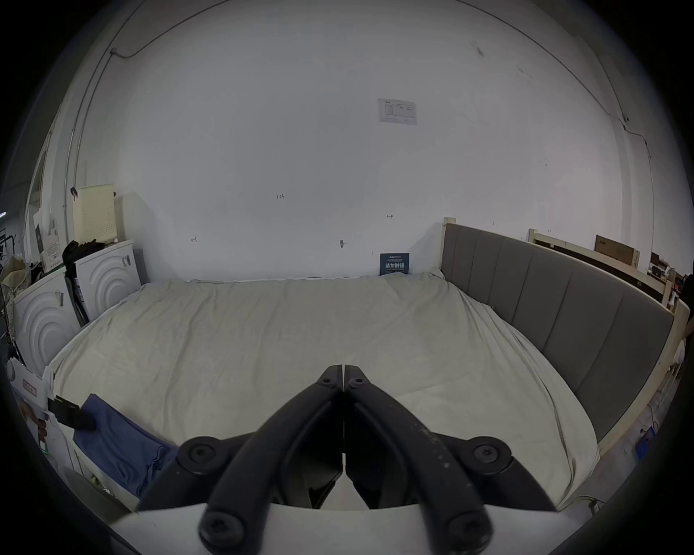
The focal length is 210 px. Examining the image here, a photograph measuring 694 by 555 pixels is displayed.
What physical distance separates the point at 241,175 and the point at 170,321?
848 millimetres

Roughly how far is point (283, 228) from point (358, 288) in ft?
1.76

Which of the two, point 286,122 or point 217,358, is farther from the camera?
point 286,122

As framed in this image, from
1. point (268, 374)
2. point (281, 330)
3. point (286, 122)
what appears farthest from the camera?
point (286, 122)

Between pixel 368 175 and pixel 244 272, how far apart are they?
92.2cm

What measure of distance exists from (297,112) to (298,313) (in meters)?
1.06

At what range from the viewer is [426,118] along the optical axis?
35.56 inches

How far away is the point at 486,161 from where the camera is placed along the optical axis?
0.98 meters

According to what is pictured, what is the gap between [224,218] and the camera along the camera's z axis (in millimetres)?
1053

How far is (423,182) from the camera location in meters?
1.04

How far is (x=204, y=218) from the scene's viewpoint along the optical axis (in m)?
1.04

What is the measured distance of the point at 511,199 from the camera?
3.481 ft

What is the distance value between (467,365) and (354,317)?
39.8 centimetres

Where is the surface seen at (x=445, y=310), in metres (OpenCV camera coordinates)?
(0.358, 0.118, 0.685)

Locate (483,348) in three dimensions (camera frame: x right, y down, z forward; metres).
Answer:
(0.381, 0.198, 0.471)

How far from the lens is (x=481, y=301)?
692mm

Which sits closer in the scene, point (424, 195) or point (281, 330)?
point (281, 330)

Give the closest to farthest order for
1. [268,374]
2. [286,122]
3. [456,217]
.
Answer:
[268,374]
[286,122]
[456,217]

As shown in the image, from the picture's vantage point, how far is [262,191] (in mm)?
1017

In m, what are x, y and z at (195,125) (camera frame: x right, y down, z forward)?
(-0.965, -0.970, 0.819)

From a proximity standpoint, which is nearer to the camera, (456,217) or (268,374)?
(268,374)

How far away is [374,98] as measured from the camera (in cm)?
86.1

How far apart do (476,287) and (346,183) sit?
0.82m
